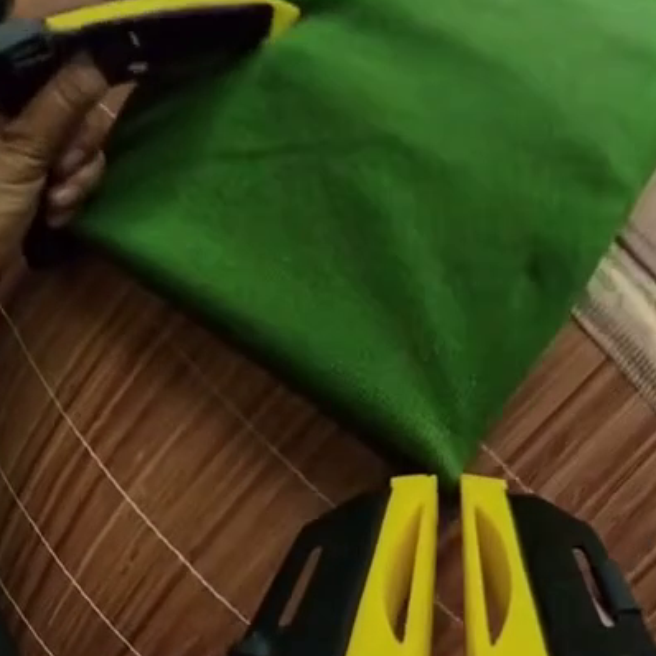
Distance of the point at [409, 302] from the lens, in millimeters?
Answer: Roughly 175 millimeters.
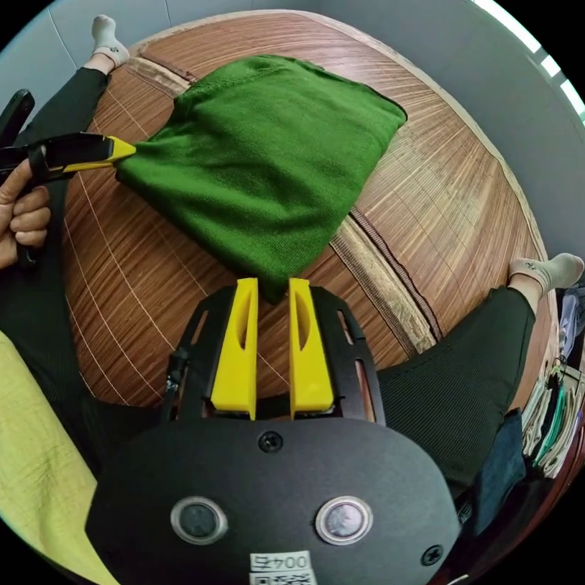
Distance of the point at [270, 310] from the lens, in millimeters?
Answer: Roughly 198 millimeters.
